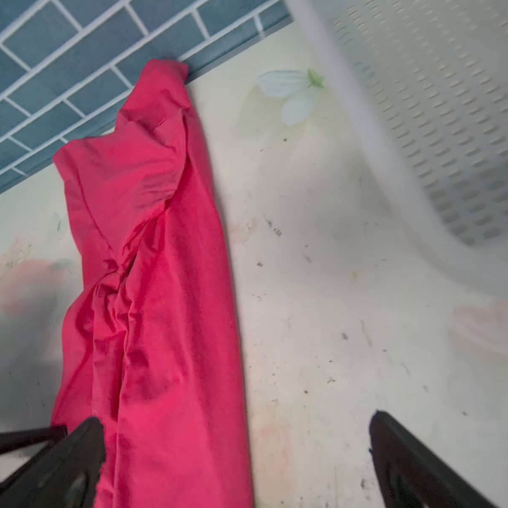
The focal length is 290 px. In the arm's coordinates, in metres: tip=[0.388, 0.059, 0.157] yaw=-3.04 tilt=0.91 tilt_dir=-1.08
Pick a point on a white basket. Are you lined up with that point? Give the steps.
White basket: at (481, 90)
Where the gripper would land if lowered vertically: (313, 398)
Error right in the image ≈ 0.151 m
Error up in the image ≈ 0.207 m
Image right, in the arm's axes = (cos(yaw), sin(yaw)) = (cos(-3.04), sin(-3.04)) = (-0.995, -0.101)
Image up, in the arm's axes = (-sin(yaw), cos(yaw)) = (0.101, -0.995)
Move = error right · image right + error up · image up = 0.151 · (-0.995, -0.101) + 0.207 · (0.101, -0.995) = (-0.129, -0.221) m
New position = tip + move = (0.388, 0.059) + (-0.129, -0.221) = (0.259, -0.162) m
Distance to move = √((-0.129)² + (-0.221)²) = 0.256 m
Lined up (within 0.02 m)? 0.256 ≥ 0.02, so no
